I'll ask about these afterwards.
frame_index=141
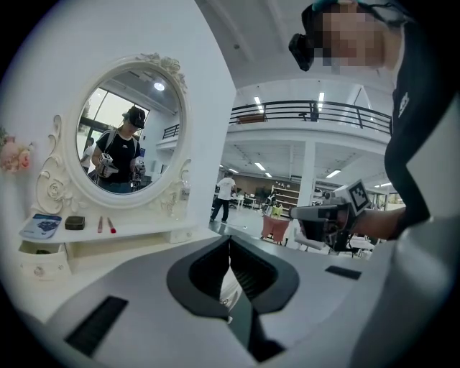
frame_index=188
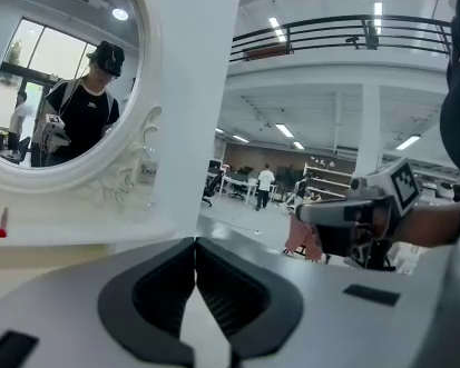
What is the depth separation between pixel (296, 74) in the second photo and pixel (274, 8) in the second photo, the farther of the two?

0.65m

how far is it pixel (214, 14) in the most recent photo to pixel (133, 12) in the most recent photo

0.44m

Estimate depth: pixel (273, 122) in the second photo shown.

4.04m

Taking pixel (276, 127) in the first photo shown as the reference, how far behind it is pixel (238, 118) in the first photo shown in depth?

0.90m

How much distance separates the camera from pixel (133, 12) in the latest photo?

0.27m

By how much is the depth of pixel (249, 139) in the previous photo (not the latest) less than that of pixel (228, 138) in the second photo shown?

1.71m

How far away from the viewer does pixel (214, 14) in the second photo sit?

0.53m

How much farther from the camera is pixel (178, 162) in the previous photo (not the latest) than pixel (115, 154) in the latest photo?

0.16m

